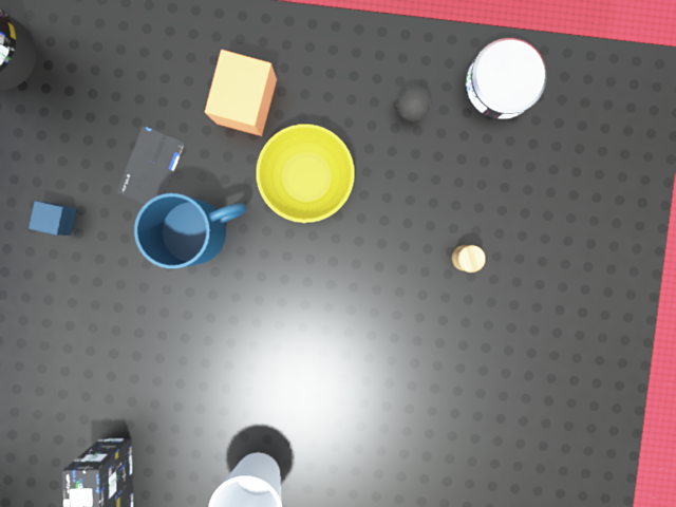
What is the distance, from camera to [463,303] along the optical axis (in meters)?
0.630

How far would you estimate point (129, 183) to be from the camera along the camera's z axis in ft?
2.043

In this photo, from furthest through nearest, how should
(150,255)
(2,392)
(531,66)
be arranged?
(2,392)
(531,66)
(150,255)

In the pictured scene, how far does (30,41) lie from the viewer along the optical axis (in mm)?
609

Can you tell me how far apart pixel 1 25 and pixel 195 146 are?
0.231 m

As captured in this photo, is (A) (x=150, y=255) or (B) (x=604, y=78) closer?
(A) (x=150, y=255)

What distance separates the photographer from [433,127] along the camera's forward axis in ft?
2.048

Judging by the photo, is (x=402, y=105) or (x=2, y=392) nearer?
(x=402, y=105)

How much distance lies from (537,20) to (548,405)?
1.029 m

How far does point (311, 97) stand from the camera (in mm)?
622

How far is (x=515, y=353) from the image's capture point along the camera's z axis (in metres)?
0.631

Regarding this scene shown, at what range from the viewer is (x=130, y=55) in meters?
0.620

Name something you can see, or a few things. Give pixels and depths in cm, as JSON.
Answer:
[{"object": "cylinder", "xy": [468, 258], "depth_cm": 59.2}, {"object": "cube", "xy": [52, 219], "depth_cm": 59.1}, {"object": "cup", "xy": [249, 489], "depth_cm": 62.9}, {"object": "card", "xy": [150, 166], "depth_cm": 62.2}]

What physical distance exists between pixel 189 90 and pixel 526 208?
42.9 cm

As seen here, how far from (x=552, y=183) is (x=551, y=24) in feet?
2.820

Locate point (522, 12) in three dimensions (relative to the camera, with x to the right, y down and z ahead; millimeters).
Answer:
(455, -596, 1285)

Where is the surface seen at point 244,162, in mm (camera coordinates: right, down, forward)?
(-112, -110, 624)

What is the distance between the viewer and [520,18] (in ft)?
4.215
